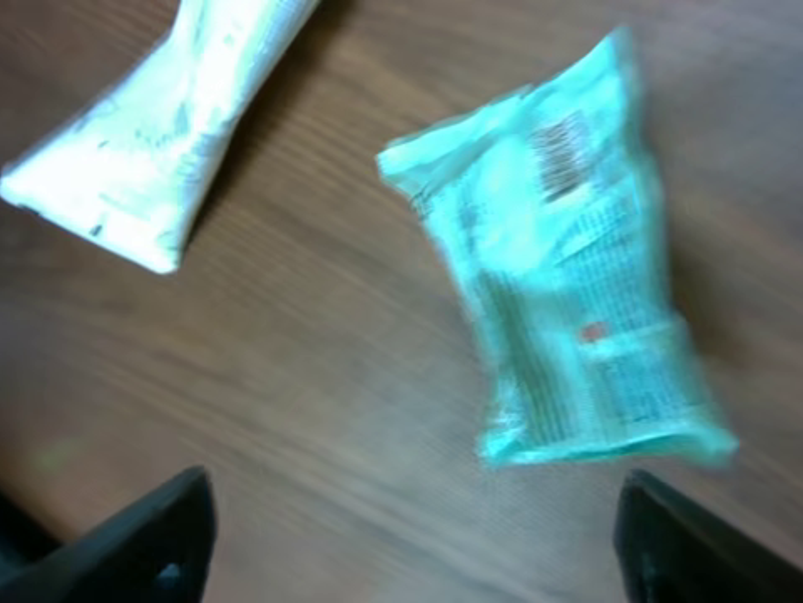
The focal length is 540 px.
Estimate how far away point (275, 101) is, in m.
0.226
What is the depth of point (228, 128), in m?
0.198
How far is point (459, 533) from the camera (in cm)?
24.0
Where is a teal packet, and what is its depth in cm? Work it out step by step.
Location: (527, 181)
Edges: (503, 98), (598, 457)
Apparent span = √((598 − 503)² + (457 − 98)²) = 371 px
Physical span ≈ 12.3 cm
Depth = focal length × physical span ÷ apparent span = 540 × 12.3 ÷ 371 = 17.9 cm
